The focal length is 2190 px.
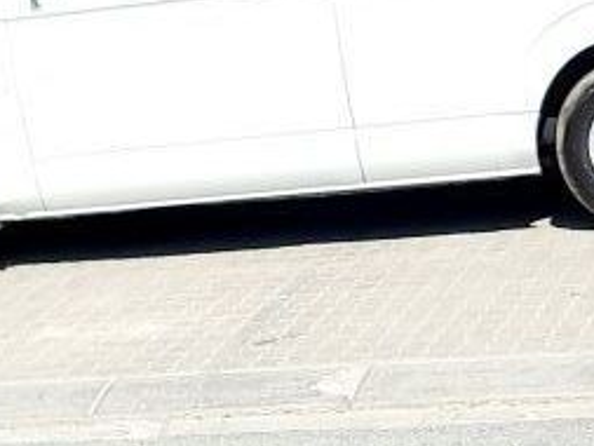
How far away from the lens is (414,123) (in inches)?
357

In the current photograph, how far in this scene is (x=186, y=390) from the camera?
7825 millimetres

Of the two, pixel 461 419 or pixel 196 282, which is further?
pixel 196 282

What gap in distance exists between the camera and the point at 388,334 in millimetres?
8142

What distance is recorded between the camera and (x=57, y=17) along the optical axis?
30.6 feet

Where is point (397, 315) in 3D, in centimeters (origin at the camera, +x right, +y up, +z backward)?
(38, -35, -836)

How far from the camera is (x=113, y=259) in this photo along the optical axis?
996cm

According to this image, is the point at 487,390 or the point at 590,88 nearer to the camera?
the point at 487,390

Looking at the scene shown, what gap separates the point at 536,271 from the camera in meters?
8.70

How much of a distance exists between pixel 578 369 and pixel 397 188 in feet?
8.88

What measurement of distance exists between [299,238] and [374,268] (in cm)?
80

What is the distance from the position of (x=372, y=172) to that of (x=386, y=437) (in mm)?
2194

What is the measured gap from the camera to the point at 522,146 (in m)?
9.05

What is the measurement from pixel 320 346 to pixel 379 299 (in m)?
0.56

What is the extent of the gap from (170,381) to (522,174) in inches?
78.7

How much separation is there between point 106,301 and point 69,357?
2.56ft

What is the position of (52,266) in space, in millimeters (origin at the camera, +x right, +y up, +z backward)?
(-1115, -198, -10012)

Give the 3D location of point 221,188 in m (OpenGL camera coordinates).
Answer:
(-0.32, 0.15, -9.36)

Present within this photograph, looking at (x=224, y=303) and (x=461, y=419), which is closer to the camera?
(x=461, y=419)

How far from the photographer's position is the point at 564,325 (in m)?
7.95

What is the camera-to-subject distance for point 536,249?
9.02 metres
